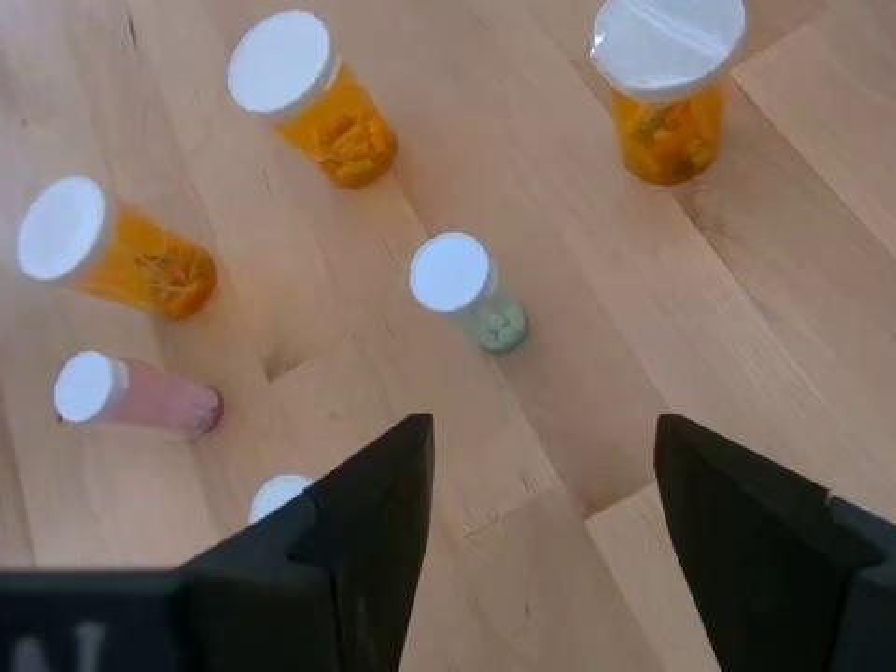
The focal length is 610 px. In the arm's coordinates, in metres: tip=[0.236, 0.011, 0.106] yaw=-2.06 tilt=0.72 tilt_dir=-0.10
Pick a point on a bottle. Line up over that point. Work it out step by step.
Bottle: pixel (458, 290)
Spot straight below the gripper: (622, 476)
Error right in the picture ≈ -0.039 m
Error up in the picture ≈ 0.053 m
Picture right, in the arm's axes = (cos(yaw), sin(yaw)) = (cos(-2.06), sin(-2.06)) = (-0.470, -0.883)
Picture up, in the arm's axes = (-sin(yaw), cos(yaw)) = (0.883, -0.470)
Move = error right × picture right + error up × picture up = -0.039 × (-0.470, -0.883) + 0.053 × (0.883, -0.470) = (0.065, 0.010) m
Goal = tip + move = (0.236, 0.011) + (0.065, 0.010) = (0.301, 0.021) m
Distance to move = √(0.065² + 0.010²) = 0.066 m
Lined up already (within 0.02 m)? 0.066 ≥ 0.02, so no
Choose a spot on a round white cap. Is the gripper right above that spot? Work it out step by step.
Round white cap: pixel (68, 223)
Spot straight below the gripper: (622, 476)
Error right in the picture ≈ -0.200 m
Error up in the picture ≈ 0.094 m
Picture right, in the arm's axes = (cos(yaw), sin(yaw)) = (cos(-2.06), sin(-2.06)) = (-0.470, -0.883)
Picture up, in the arm's axes = (-sin(yaw), cos(yaw)) = (0.883, -0.470)
Move = error right × picture right + error up × picture up = -0.200 × (-0.470, -0.883) + 0.094 × (0.883, -0.470) = (0.177, 0.132) m
Goal = tip + move = (0.236, 0.011) + (0.177, 0.132) = (0.413, 0.143) m
Distance to move = √(0.177² + 0.132²) = 0.221 m
Lined up (within 0.02 m)? 0.221 ≥ 0.02, so no
